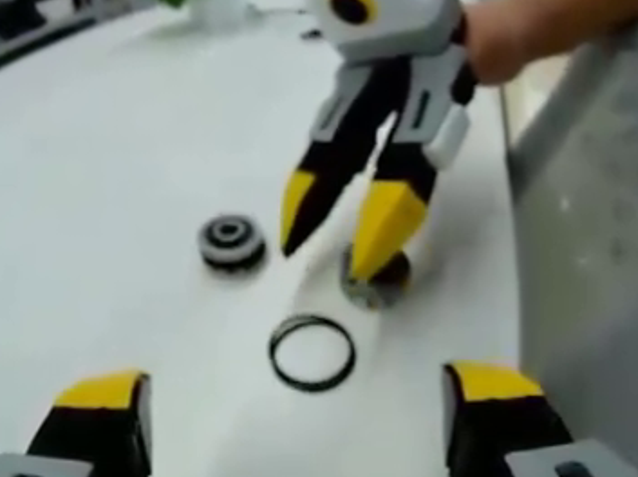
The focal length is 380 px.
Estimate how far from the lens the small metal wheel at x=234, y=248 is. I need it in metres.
0.23m, roughly.
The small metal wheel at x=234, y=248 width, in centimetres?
Close to 4cm.
